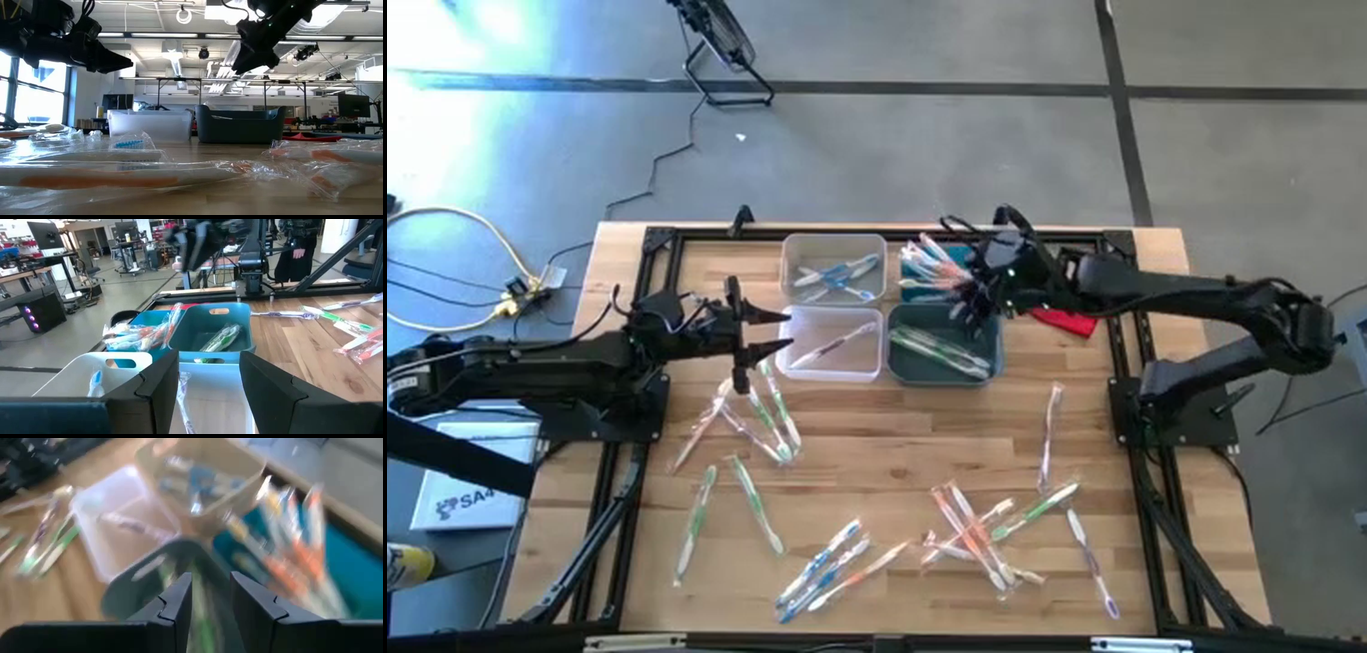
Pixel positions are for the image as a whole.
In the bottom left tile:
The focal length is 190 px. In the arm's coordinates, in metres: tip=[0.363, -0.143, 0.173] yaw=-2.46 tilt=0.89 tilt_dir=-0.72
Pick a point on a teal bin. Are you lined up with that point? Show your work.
Teal bin: at (135, 590)
Going straight down, the gripper lands at: (231, 622)
Gap right in the image ≈ -0.122 m
Gap up in the image ≈ 0.037 m
Image right, in the arm's axes = (cos(yaw), sin(yaw)) = (cos(-2.46), sin(-2.46)) = (-0.777, -0.630)
Image up, in the arm's axes = (-sin(yaw), cos(yaw)) = (0.630, -0.777)
Move = gap right × image right + gap up × image up = -0.122 × (-0.777, -0.630) + 0.037 × (0.630, -0.777) = (0.118, 0.048) m
Goal = tip + move = (0.363, -0.143) + (0.118, 0.048) = (0.481, -0.095) m
Distance to move = √(0.118² + 0.048²) = 0.127 m
Lined up (within 0.02 m)? 0.127 ≥ 0.02, so no
